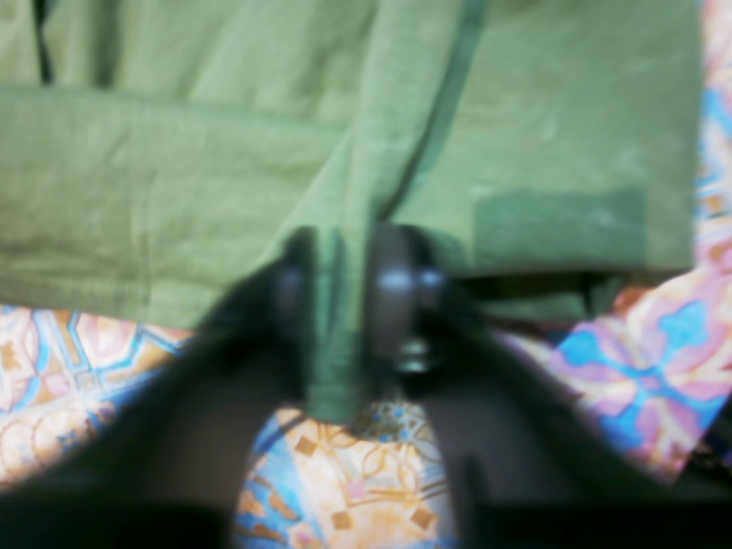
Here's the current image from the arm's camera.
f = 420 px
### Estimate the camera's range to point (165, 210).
14.5 cm

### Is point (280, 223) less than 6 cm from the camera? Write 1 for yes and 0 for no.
0

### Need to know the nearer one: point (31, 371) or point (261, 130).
point (261, 130)

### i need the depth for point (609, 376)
14.2 cm

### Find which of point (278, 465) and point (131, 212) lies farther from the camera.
point (278, 465)

